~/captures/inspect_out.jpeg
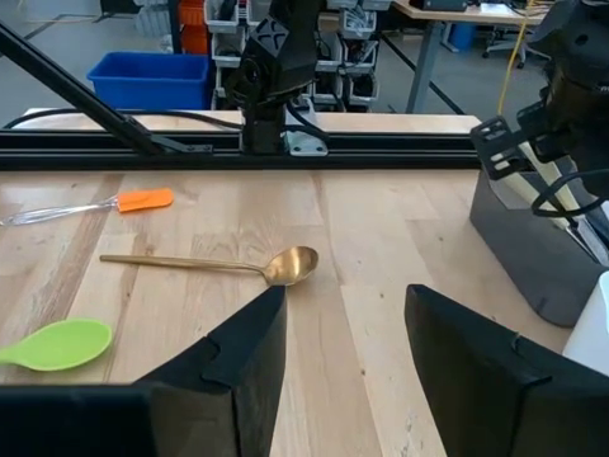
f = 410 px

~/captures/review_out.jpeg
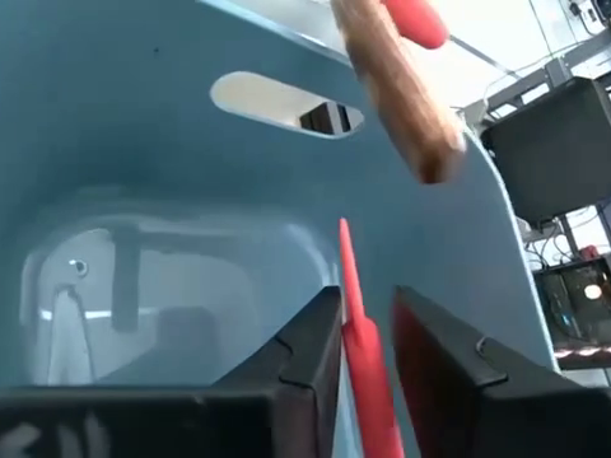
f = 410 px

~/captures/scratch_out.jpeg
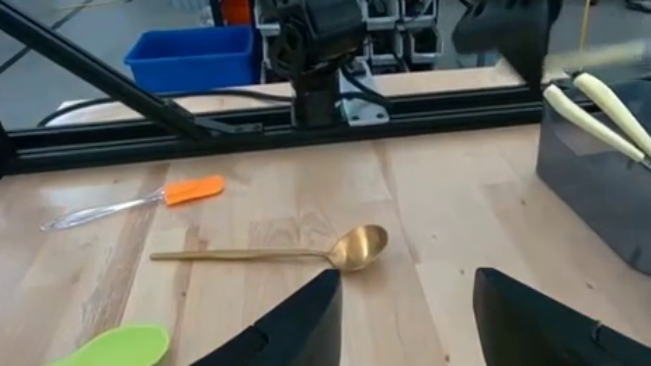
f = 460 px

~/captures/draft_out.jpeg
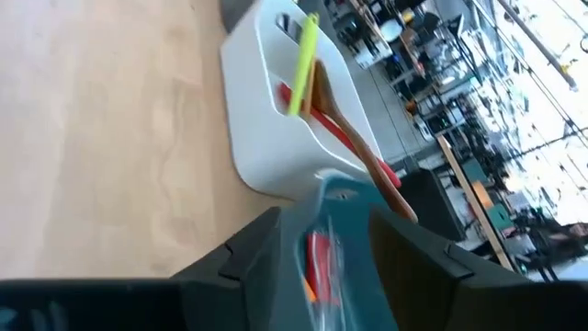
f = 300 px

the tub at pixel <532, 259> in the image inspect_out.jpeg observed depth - 37 cm
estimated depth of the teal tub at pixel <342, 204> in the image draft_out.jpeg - 27 cm
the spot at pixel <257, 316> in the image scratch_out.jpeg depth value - 35 cm
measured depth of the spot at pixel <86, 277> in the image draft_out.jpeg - 14 cm
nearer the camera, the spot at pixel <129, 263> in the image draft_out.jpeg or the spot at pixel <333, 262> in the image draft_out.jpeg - the spot at pixel <129, 263> in the image draft_out.jpeg
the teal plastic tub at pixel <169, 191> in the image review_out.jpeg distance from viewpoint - 14 cm
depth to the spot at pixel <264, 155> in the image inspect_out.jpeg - 53 cm
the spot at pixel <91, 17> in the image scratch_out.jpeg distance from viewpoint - 360 cm
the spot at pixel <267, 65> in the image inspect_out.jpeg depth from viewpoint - 45 cm
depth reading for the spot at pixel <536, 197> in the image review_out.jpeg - 189 cm
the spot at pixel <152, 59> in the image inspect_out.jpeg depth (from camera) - 213 cm
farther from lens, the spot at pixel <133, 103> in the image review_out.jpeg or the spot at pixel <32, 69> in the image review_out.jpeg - the spot at pixel <133, 103> in the image review_out.jpeg
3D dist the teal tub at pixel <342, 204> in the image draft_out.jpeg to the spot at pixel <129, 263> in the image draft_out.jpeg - 18 cm
